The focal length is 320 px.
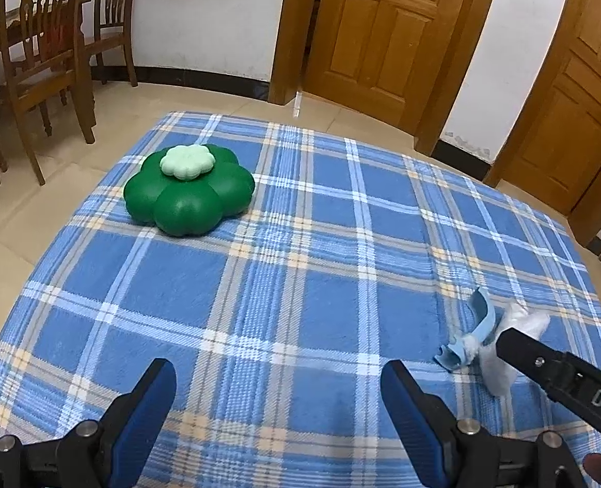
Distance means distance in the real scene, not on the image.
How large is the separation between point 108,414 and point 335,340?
0.424 feet

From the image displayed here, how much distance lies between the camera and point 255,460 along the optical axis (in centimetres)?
12.1

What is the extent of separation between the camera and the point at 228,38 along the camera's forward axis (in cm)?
152.4

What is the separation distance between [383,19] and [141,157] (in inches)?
71.09

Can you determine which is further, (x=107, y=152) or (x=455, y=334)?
(x=107, y=152)

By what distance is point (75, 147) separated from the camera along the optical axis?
1.214 m

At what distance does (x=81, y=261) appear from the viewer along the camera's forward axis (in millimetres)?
176

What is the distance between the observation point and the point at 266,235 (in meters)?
0.219

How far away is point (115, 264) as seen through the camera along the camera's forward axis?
0.589 feet

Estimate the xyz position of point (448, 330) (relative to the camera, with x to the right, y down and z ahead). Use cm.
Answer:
(10.1, 5.6, 19.1)

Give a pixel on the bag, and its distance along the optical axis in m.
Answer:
[524,321], 0.173 m

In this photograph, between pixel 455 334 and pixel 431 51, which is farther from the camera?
pixel 431 51

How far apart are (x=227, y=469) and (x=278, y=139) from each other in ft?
0.960

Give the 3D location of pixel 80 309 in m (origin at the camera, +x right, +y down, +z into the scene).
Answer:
(-0.130, 0.036, 0.153)

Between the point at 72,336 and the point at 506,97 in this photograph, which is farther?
the point at 506,97

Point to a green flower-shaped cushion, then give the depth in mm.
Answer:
(190, 193), 198 mm

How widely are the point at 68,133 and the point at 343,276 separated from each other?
1779mm

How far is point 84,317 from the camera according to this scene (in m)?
0.150

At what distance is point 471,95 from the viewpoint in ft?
4.393
